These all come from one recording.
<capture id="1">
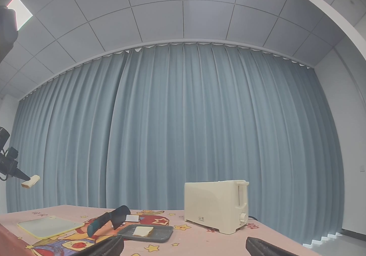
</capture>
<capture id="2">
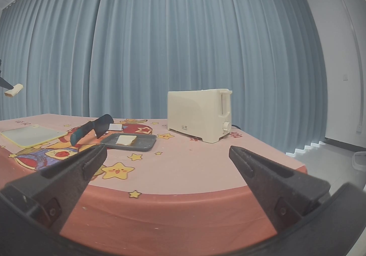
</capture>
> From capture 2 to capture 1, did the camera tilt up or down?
up
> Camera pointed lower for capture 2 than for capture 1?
yes
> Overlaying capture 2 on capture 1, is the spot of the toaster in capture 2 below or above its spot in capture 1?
above
